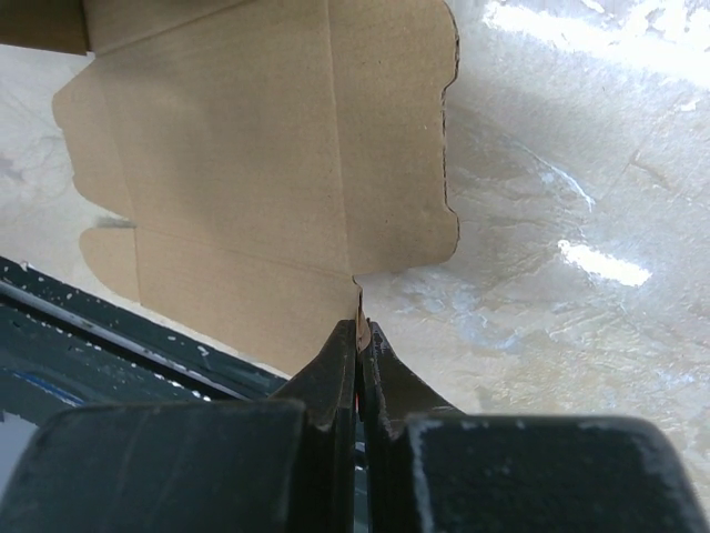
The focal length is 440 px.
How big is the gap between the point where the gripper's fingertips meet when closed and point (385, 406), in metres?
0.07

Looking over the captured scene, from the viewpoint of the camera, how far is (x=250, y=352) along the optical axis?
26.1 centimetres

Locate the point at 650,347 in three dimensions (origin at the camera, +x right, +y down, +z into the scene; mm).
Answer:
(132, 34, 199)

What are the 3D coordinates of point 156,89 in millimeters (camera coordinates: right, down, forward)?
(-101, -90, 211)

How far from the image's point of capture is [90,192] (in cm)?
26.5

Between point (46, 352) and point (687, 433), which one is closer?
point (687, 433)

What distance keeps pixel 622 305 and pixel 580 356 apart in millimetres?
32

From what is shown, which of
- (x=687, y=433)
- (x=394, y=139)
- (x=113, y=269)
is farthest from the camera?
(x=113, y=269)

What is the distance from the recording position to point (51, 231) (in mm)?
288

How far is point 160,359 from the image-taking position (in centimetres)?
30.2

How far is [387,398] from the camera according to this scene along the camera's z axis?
8.0 cm

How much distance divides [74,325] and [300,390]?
1.004 ft

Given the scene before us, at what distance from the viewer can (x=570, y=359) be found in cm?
21.3

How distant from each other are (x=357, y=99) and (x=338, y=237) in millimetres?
59

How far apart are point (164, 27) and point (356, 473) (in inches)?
8.20

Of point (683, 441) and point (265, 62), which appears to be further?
point (683, 441)

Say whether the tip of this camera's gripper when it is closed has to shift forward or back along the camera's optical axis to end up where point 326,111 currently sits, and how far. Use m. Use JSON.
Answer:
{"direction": "forward", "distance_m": 0.023}

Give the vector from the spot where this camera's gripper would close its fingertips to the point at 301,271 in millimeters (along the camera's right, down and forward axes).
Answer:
(-29, -19, 66)

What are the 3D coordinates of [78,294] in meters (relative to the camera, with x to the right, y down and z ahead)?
(-0.200, 0.015, 0.303)

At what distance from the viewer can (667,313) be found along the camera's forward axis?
0.19m

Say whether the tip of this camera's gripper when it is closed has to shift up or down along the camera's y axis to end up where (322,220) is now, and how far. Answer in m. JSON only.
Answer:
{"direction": "up", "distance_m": 0.042}

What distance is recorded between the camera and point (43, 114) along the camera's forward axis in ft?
0.83

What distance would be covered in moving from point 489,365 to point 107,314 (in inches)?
10.09

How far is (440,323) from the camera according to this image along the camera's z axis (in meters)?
0.23

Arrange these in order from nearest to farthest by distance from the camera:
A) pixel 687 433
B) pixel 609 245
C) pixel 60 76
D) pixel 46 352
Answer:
pixel 609 245
pixel 687 433
pixel 60 76
pixel 46 352

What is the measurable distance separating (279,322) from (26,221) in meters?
0.20
